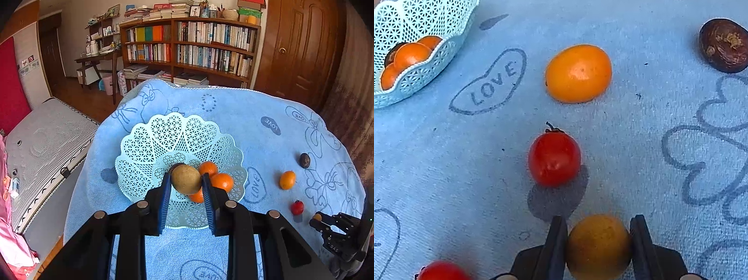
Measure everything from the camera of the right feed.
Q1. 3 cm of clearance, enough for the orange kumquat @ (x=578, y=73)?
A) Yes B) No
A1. B

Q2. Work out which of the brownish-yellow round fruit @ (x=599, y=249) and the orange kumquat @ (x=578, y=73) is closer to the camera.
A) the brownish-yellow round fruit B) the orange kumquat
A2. A

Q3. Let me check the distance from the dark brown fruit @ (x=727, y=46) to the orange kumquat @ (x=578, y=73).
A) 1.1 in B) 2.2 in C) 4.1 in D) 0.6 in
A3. C

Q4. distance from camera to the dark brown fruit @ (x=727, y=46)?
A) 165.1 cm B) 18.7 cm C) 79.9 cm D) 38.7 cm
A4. B

